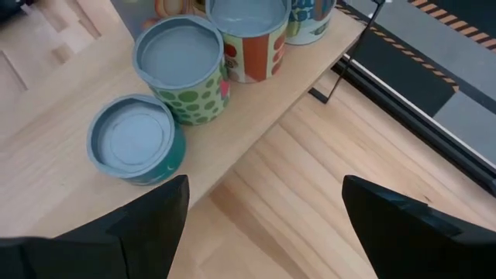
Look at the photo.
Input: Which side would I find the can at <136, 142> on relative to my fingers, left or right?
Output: left
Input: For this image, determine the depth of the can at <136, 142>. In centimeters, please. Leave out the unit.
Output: 18.5
